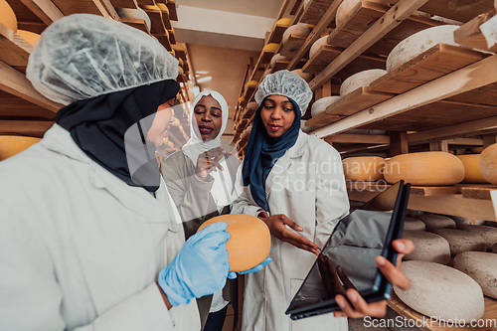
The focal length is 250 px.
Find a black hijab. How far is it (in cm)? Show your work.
Pixel: (112, 126)
Edge pixels: (77, 144), (179, 88)
Apparent span = √((179 - 77)² + (144 - 88)²) = 116 px
Physical span ≈ 19.8 cm
Depth = focal length × physical span / apparent span = 250 × 19.8 / 116 = 42.7 cm
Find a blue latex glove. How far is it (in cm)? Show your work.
Pixel: (198, 266)
Edge pixels: (169, 301), (227, 225)
Apparent span = √((227 - 169)² + (301 - 225)²) = 96 px
Physical span ≈ 16.6 cm
Depth = focal length × physical span / apparent span = 250 × 16.6 / 96 = 43.2 cm
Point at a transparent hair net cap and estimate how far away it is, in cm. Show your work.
Pixel: (95, 60)
Edge pixels: (28, 62), (177, 60)
Apparent span = √((177 - 28)² + (62 - 60)²) = 149 px
Physical span ≈ 25.2 cm
Depth = focal length × physical span / apparent span = 250 × 25.2 / 149 = 42.3 cm
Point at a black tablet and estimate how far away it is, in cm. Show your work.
Pixel: (354, 255)
Edge pixels: (295, 319), (410, 185)
Apparent span = √((410 - 295)² + (319 - 185)²) = 177 px
Physical span ≈ 30.1 cm
Depth = focal length × physical span / apparent span = 250 × 30.1 / 177 = 42.5 cm
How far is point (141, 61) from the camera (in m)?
0.47
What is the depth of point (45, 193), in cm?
36.2
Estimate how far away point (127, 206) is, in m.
0.44
